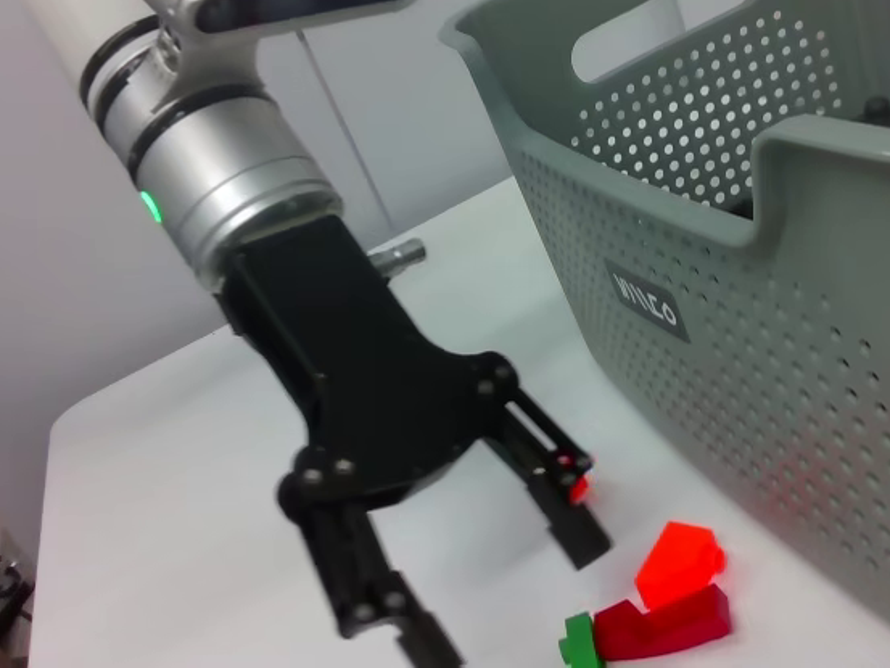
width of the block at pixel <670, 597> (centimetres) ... 3
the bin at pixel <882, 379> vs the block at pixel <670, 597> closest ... bin
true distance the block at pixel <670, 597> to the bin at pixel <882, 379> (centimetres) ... 15
